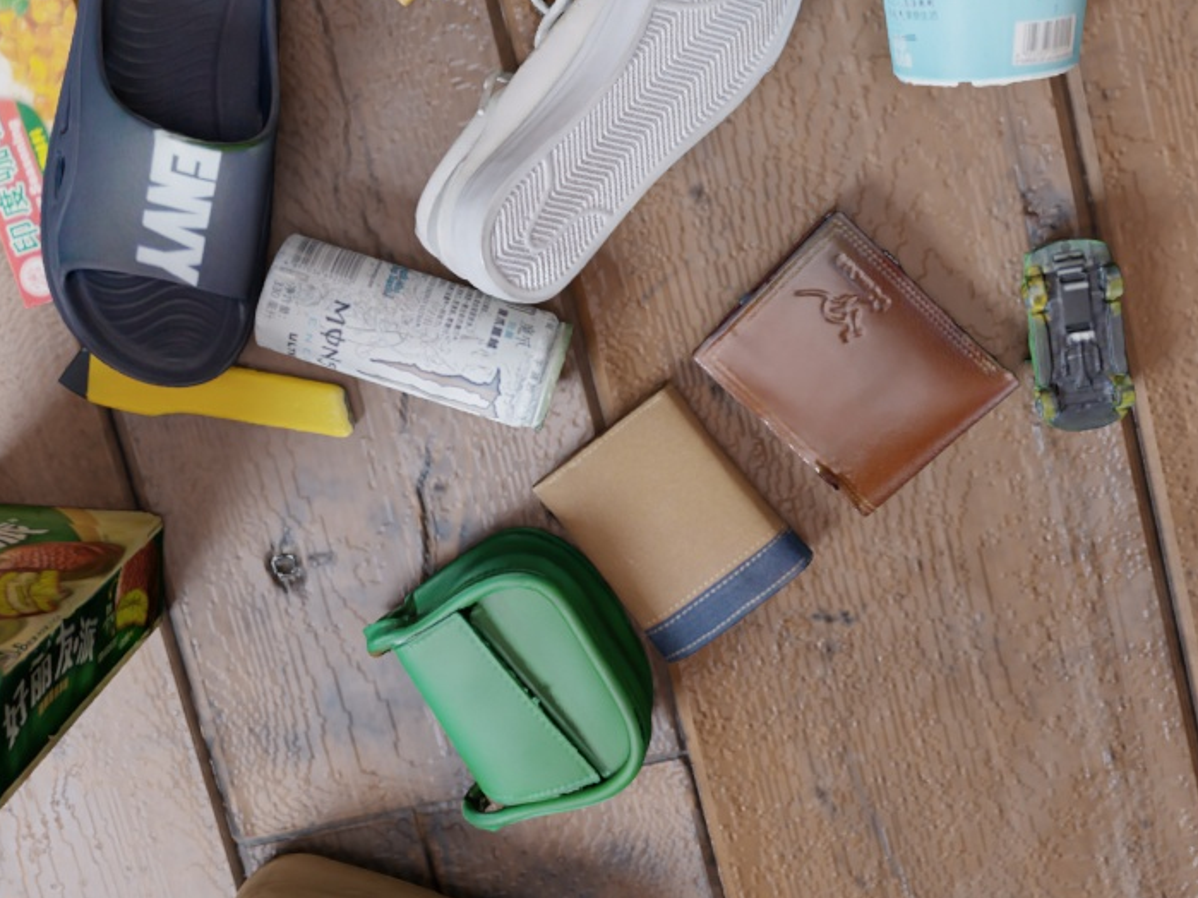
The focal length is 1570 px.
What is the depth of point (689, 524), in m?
0.759
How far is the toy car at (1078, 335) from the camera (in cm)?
73.5
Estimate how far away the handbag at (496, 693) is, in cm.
78.3
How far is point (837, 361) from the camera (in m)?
0.737
